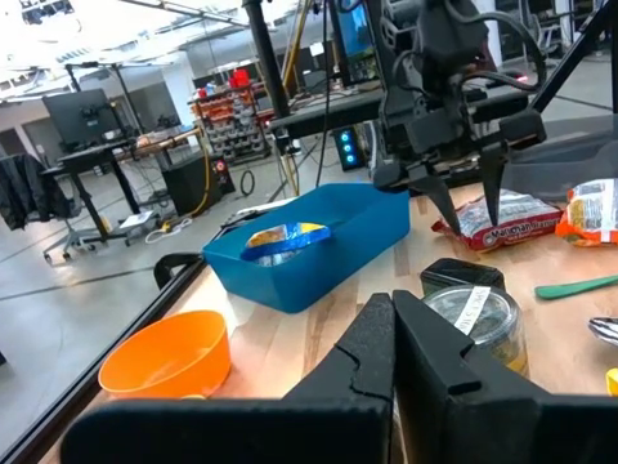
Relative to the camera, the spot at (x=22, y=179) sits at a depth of 150.3 in.
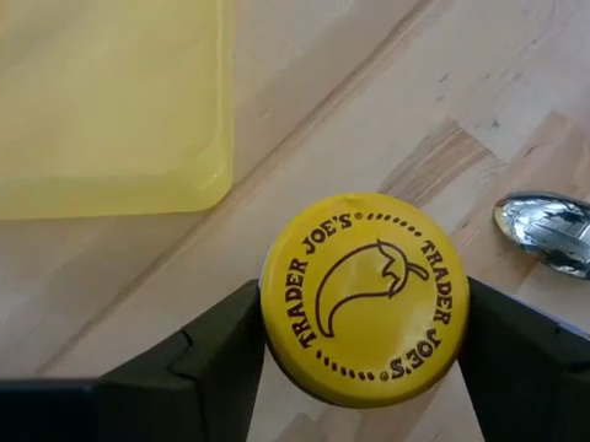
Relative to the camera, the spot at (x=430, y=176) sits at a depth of 8.3 in.
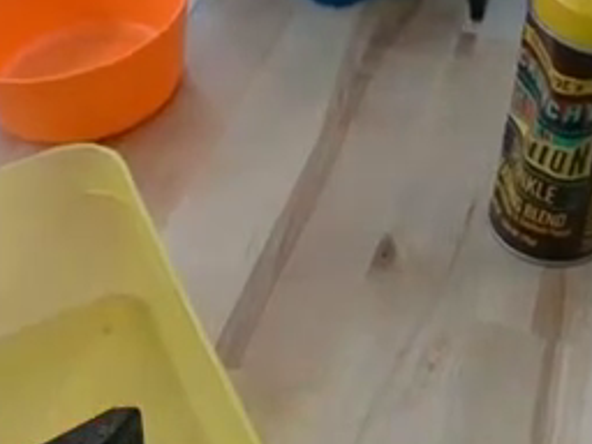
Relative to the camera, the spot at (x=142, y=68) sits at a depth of 13.1 in.
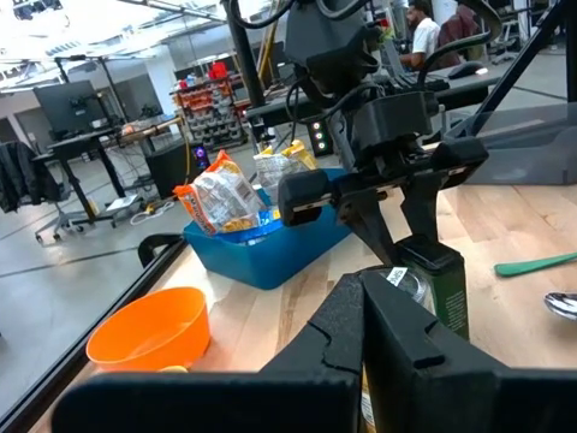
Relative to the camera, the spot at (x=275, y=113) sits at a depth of 50.7 in.
